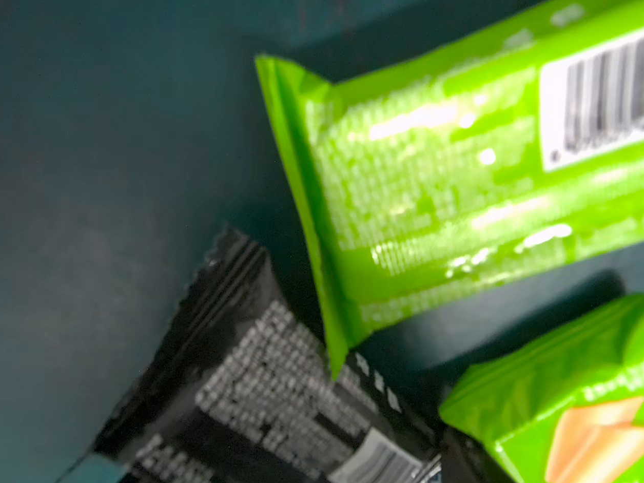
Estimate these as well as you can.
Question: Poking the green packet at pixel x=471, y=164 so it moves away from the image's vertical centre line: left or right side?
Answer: left

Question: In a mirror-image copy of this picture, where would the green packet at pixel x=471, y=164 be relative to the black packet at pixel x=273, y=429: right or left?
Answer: left

